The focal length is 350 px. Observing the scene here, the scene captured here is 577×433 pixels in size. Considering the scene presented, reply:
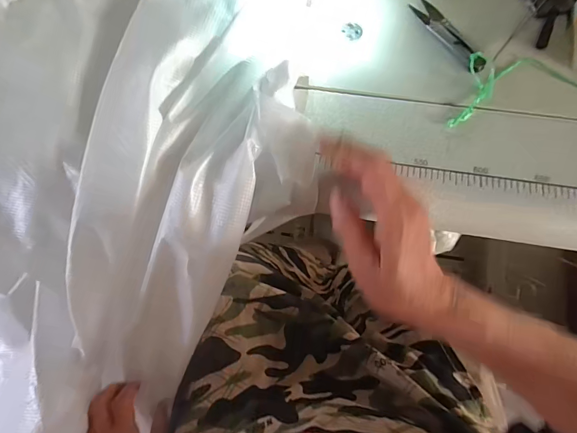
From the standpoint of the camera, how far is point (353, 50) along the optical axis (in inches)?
13.67

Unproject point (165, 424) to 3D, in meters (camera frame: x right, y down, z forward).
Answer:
(-0.141, 0.239, 0.406)

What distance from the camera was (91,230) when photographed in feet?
0.993

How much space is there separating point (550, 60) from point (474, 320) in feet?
0.847

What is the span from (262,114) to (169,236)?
0.125 m

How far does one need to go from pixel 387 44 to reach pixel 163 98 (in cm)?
21.9

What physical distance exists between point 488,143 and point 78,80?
0.363 meters

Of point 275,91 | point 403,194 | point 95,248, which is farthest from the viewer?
point 95,248

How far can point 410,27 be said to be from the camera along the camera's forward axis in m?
0.347

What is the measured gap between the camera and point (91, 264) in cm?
31.3

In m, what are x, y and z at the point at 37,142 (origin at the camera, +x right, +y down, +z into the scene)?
(-0.219, -0.064, 0.313)

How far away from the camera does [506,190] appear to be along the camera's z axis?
0.947 ft

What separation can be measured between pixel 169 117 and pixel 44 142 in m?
0.115

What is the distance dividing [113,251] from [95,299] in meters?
0.056

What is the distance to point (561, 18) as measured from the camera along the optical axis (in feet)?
1.116

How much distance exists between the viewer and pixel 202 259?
29.5 centimetres

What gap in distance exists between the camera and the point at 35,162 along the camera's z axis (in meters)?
0.317

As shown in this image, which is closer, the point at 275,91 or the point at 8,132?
the point at 275,91

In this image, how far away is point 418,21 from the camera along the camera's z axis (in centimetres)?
34.7

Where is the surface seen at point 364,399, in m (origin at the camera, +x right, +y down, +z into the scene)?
(0.085, 0.204, 0.391)

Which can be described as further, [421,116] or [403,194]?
[421,116]

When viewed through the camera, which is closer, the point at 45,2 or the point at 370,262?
the point at 370,262

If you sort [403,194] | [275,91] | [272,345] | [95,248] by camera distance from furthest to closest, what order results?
[272,345] → [95,248] → [275,91] → [403,194]
